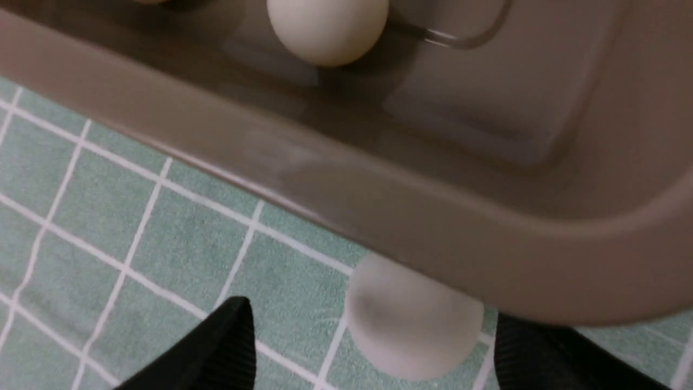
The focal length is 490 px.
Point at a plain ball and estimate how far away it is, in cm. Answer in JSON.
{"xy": [328, 30], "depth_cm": 15.0}
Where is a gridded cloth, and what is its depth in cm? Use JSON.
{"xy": [136, 240], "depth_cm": 19.9}
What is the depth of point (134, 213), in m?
0.201
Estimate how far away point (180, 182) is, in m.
0.196
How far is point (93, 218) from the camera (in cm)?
20.6
